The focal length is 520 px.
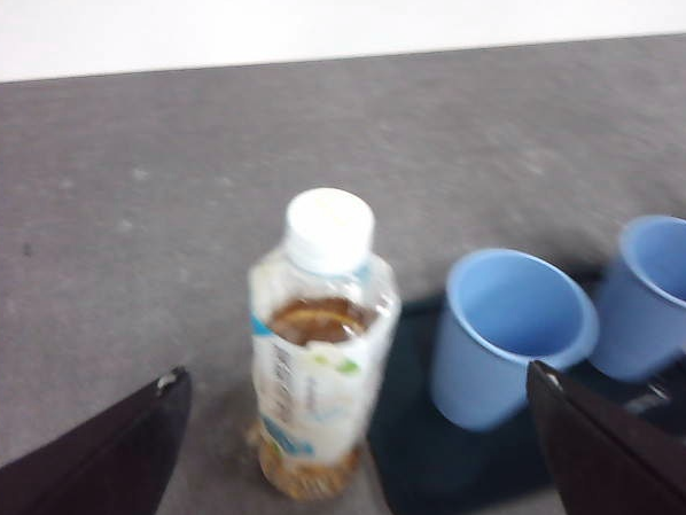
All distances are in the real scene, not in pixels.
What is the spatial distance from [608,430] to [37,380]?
1.240 feet

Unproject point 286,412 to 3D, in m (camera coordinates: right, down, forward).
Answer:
(-0.024, 0.066, 0.223)

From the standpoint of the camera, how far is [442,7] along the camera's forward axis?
0.70 meters

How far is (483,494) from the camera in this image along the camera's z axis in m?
0.33

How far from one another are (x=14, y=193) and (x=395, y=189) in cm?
35.3

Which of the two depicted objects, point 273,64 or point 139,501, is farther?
point 273,64

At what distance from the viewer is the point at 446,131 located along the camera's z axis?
24.10 inches

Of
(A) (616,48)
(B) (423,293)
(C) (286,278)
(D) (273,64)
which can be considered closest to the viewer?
(C) (286,278)

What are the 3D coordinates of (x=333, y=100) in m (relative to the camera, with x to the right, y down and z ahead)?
(-0.012, -0.192, 0.636)

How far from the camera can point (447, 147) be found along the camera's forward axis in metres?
0.59

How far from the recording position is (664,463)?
0.249ft

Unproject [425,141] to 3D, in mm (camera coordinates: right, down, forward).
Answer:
(94, -133, 594)

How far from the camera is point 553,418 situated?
10.5 cm

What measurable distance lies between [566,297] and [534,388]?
8.54 inches

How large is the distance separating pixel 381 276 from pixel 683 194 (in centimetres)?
50.7

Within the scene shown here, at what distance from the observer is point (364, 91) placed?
2.158 feet

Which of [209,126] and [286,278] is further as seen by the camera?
[209,126]

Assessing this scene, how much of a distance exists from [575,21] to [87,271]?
0.75 m

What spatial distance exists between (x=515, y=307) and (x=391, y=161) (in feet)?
0.88

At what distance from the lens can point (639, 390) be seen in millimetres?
390

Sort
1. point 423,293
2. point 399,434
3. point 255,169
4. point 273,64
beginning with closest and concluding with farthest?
point 399,434
point 423,293
point 255,169
point 273,64

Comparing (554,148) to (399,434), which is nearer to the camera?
(399,434)

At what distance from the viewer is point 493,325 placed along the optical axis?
354mm
